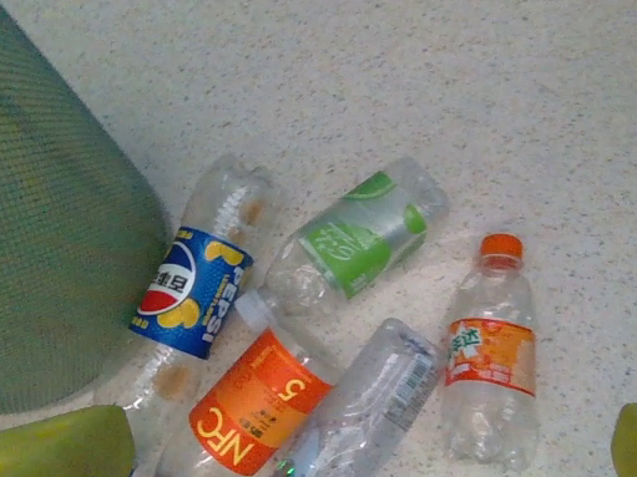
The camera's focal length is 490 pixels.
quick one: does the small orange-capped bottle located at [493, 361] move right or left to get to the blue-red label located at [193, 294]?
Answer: left
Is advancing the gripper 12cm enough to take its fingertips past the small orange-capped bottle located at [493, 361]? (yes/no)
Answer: No
